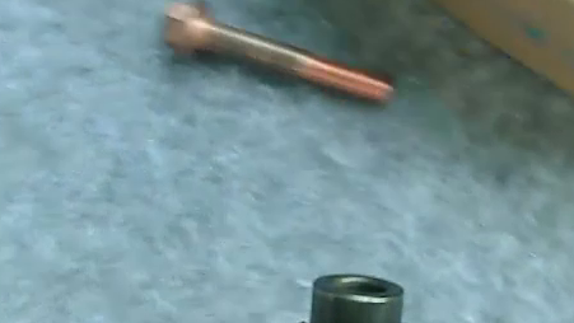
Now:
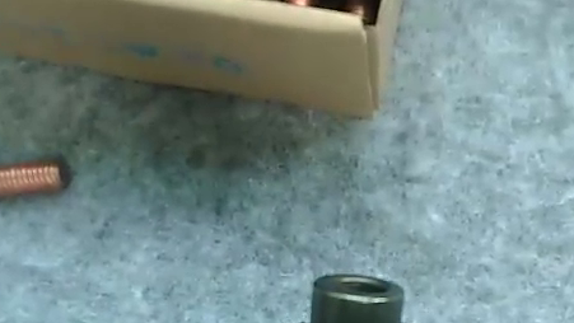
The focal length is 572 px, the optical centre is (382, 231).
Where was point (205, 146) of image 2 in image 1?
[512, 119]
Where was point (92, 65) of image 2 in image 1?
[447, 5]
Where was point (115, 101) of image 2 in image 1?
[450, 44]
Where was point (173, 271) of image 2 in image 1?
[443, 212]
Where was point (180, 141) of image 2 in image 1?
[491, 105]
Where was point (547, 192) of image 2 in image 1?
out of view
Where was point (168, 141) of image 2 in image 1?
[481, 100]
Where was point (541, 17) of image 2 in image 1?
out of view
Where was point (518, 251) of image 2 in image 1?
out of view
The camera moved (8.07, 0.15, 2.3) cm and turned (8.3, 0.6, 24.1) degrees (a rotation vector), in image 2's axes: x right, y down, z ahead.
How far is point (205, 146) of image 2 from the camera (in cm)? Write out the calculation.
In image 1: (512, 119)
Lens distortion: small
Corrected for the turn = (512, 119) rotated by (-8.3, -0.6, -24.1) degrees = (464, 160)
Shift in x = 464 − 205 = 259 px
Pixels from centre = 464 − 382 = 82 px
Depth = (focal length × move right − pixels from centre × move ahead) / shift = (572 × 8.07 − 82 × 2.3) / 259 = (4616.04 − 188.6) / 259 = 4427.44 / 259 = 17.1 cm
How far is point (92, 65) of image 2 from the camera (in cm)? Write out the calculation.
In image 1: (447, 5)
Lens distortion: small
Corrected for the turn = (447, 5) rotated by (-8.3, -0.6, -24.1) degrees = (362, 89)
Shift in x = 362 − 92 = 270 px
Pixels from centre = 362 − 382 = -20 px
Depth = (focal length × move right − pixels from centre × move ahead) / shift = (572 × 8.07 − (-20) × 2.3) / 270 = (4616.04 − (-46)) / 270 = 4662.04 / 270 = 17.3 cm
